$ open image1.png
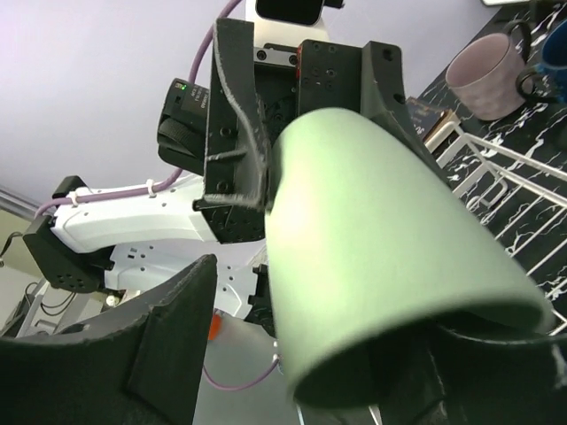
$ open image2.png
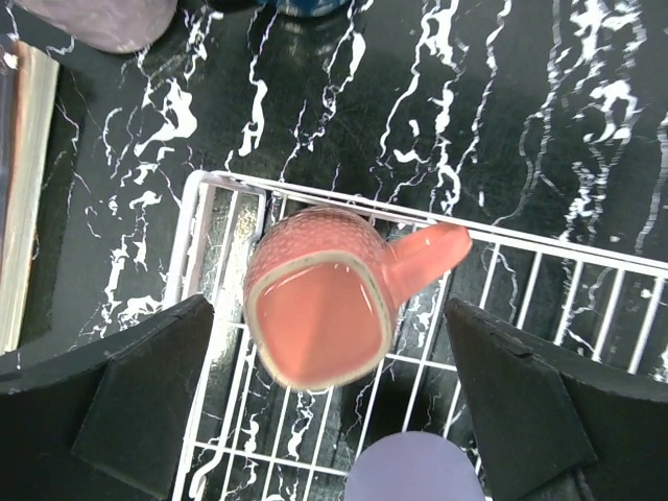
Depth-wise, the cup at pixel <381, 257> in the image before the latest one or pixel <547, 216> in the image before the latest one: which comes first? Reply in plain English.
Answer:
That's the cup at pixel <381, 257> in the image before the latest one.
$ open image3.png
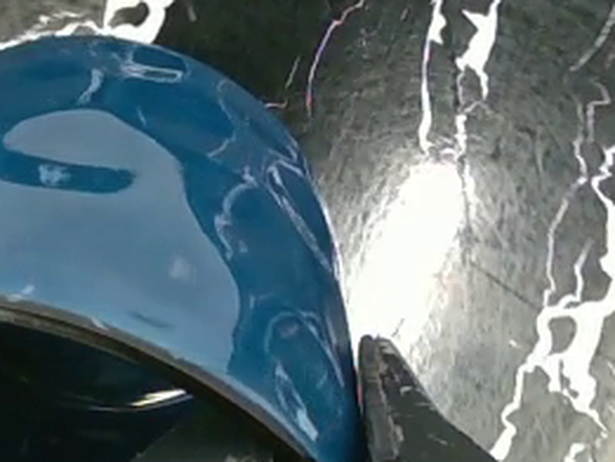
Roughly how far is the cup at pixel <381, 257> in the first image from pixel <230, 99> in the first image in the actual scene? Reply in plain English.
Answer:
~11.3 cm
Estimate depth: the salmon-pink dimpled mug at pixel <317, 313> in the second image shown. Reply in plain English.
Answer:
Maybe 14.3 cm.
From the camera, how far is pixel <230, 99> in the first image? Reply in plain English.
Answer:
Pixel <230, 99> in the first image sits about 16.2 cm away.
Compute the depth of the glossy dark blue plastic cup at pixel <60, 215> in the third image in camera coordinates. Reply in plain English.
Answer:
Around 9.3 cm.
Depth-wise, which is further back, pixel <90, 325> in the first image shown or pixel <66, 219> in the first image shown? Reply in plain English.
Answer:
Looks like pixel <66, 219> in the first image shown.
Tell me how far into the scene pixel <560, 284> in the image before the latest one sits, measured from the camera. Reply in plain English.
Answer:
Estimated at 29.4 cm.
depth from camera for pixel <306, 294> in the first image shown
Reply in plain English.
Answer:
9.0 cm or so.
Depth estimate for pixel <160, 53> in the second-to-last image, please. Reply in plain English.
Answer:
Close to 27.5 cm.
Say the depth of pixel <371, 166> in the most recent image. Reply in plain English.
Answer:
25.6 cm from the camera.
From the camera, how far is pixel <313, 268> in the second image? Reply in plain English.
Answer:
Its depth is about 14.2 cm.
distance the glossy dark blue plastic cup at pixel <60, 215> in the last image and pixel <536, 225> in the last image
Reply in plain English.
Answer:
About 19.0 cm.
